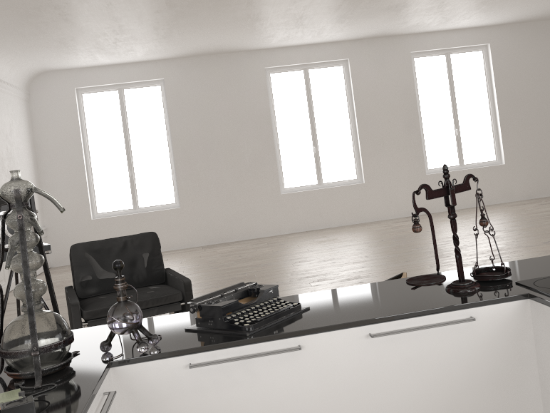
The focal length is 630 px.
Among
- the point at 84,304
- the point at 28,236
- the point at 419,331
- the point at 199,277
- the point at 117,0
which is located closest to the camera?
the point at 28,236

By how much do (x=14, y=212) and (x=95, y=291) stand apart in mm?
3866

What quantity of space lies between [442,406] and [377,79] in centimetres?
1144

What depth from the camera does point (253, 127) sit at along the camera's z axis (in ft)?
42.1

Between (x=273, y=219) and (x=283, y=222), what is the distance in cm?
23

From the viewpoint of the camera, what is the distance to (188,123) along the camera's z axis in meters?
12.7

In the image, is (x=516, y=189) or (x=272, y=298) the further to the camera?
(x=516, y=189)

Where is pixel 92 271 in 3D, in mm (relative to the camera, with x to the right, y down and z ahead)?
(-1635, 578, 5772)

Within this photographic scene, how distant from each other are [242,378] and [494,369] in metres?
0.88

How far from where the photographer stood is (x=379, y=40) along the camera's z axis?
512 inches

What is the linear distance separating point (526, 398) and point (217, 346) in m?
1.11

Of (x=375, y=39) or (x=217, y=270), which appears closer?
(x=217, y=270)

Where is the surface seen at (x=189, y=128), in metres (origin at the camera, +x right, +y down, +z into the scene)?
(-1.73, -1.59, 12.71)

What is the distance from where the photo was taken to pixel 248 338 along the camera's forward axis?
84.4 inches

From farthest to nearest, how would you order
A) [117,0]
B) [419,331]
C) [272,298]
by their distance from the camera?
1. [117,0]
2. [272,298]
3. [419,331]

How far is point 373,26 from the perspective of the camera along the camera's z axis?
1171 centimetres

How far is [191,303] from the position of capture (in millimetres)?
2350

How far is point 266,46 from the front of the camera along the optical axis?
41.0 feet

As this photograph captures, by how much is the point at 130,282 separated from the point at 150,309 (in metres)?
0.70

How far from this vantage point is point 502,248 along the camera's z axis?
8.11 metres

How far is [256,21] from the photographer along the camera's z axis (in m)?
10.2

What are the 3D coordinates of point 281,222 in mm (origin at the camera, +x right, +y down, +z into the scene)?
(128, 331, 13003)

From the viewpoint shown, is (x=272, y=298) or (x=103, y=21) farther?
(x=103, y=21)
